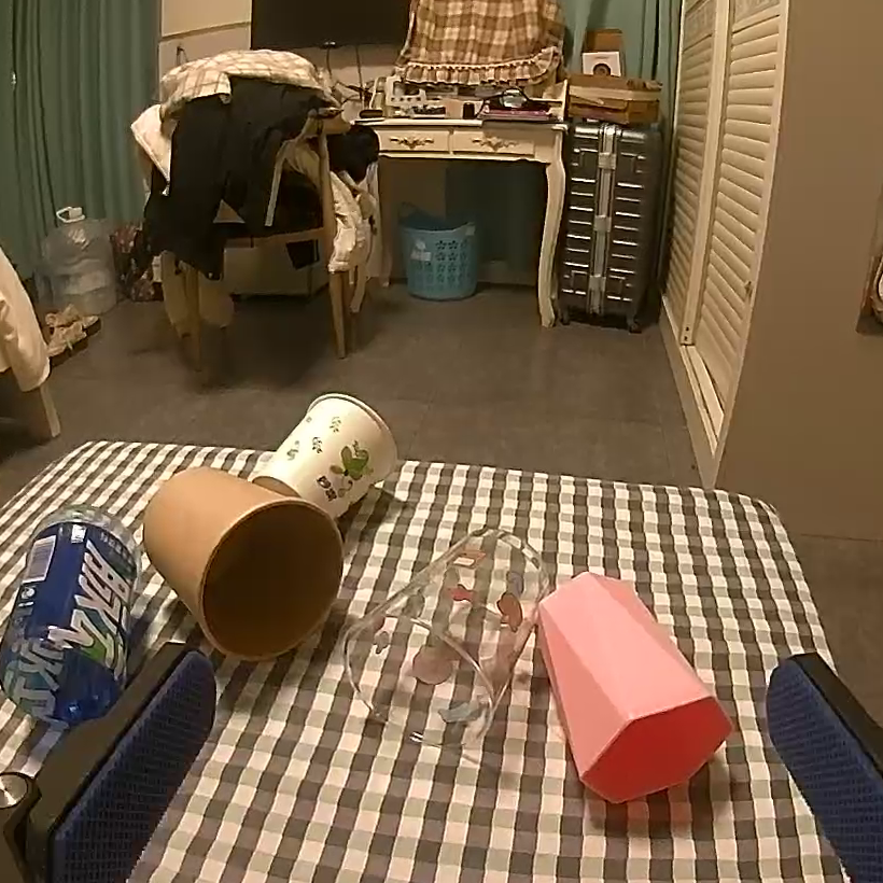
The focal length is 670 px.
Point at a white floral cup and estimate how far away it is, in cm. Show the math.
Pixel: (334, 454)
Edge pixels: (295, 428), (368, 491)
Size in the image = √((368 - 295)² + (491 - 428)²) = 96 px
Actual size ≈ 6.1 cm
Distance = focal length × actual size / size in the image = 670 × 6.1 / 96 = 42.6 cm
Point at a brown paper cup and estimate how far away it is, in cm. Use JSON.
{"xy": [242, 562], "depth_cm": 35.1}
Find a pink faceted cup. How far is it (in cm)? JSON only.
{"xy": [630, 708], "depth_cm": 23.3}
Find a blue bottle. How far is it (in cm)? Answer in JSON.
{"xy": [75, 621], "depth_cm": 25.1}
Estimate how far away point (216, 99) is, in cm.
130.9
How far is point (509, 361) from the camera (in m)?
1.993
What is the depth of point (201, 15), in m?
2.224
